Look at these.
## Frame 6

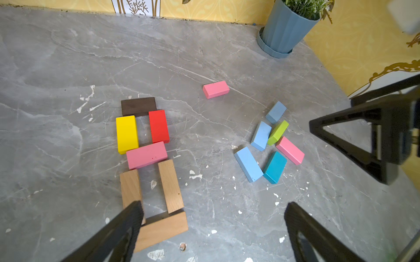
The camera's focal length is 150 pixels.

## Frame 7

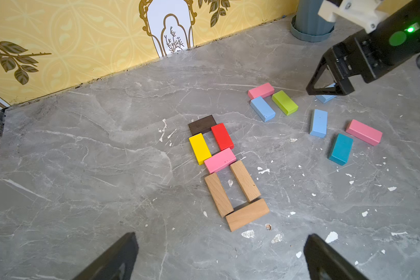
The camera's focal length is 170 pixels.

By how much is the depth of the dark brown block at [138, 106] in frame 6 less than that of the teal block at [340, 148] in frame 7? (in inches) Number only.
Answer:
2.7
